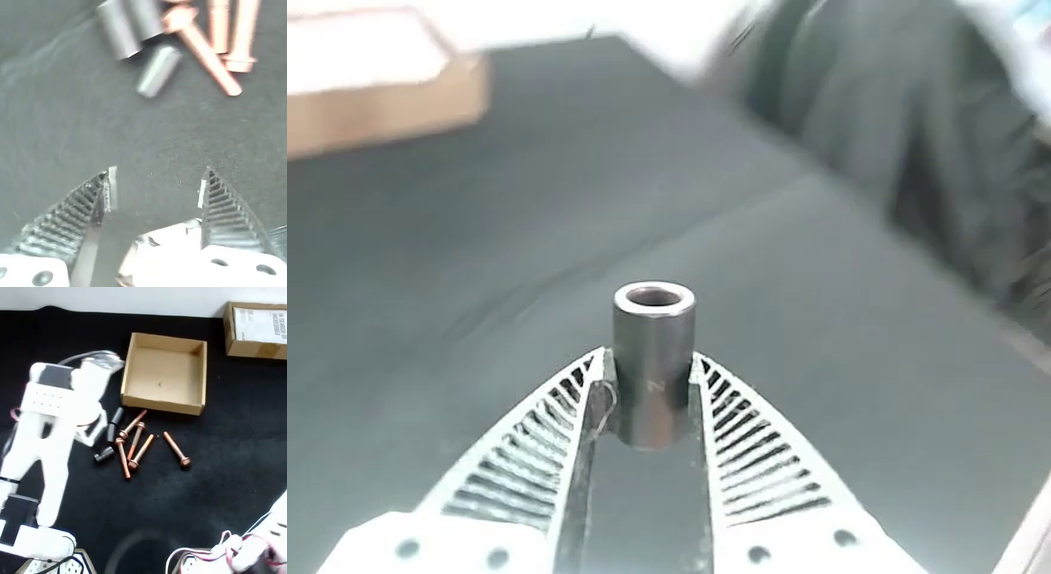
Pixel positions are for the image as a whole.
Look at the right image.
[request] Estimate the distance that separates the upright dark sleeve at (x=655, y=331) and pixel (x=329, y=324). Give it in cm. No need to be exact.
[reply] 28 cm
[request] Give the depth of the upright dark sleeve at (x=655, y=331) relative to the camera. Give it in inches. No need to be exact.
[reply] 5 in
